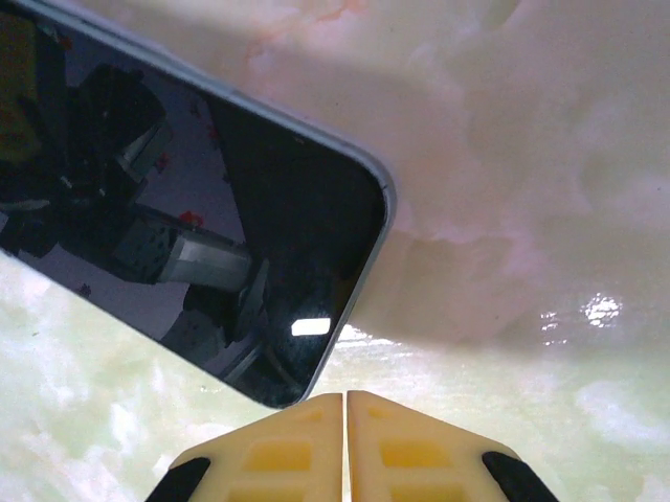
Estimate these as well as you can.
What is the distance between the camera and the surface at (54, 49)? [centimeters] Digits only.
10.4
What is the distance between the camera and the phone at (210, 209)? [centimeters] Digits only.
10.5
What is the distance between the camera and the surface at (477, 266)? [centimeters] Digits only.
10.0
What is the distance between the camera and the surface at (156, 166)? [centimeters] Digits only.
10.5
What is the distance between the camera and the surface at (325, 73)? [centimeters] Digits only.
9.5
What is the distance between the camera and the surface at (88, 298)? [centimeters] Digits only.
12.5
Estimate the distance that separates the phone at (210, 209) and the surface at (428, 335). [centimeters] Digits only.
6.6
